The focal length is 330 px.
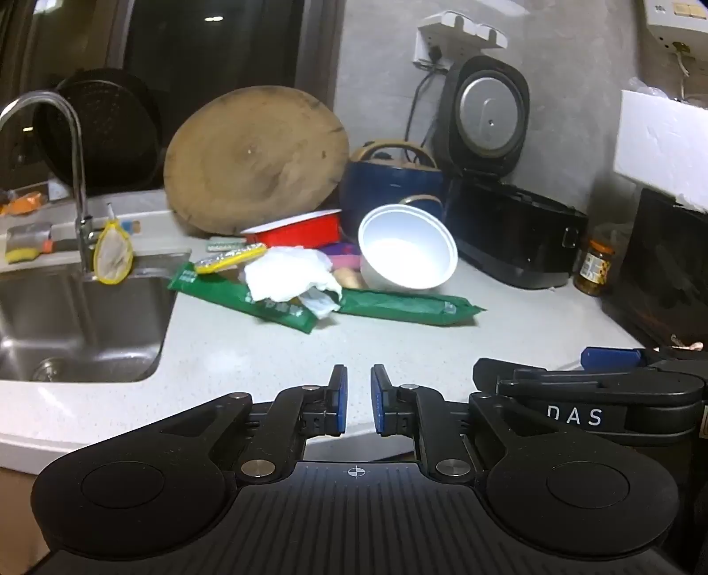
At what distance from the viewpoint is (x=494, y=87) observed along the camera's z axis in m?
0.648

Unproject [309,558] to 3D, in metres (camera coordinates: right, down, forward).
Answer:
(-0.007, 0.040, 0.037)

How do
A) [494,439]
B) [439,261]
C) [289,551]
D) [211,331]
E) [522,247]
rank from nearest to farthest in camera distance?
1. [289,551]
2. [494,439]
3. [211,331]
4. [439,261]
5. [522,247]

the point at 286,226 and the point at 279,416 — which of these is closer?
the point at 279,416

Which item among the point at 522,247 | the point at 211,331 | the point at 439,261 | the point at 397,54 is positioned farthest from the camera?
the point at 397,54

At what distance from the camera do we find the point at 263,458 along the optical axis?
62 millimetres

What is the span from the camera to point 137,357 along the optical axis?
22.75 inches

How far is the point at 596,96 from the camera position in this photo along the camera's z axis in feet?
1.803

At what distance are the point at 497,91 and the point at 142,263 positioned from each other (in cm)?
90.8

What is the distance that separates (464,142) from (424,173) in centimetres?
24.3

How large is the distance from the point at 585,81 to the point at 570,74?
56mm

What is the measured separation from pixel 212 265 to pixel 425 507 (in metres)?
0.420

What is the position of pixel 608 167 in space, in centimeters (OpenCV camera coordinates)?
(61.2, -30.1, 58.6)

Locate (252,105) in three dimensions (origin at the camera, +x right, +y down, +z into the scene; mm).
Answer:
(-219, -395, 598)

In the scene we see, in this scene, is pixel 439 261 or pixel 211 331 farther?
pixel 439 261

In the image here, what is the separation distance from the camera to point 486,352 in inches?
15.58

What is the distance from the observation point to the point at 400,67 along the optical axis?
2.177 ft

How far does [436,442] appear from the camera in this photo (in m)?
0.069

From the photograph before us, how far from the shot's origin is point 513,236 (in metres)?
0.550

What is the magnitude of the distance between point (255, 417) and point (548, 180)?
3.080ft

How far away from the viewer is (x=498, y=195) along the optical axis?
564mm

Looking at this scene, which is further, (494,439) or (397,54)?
(397,54)

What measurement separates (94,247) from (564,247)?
0.924 meters
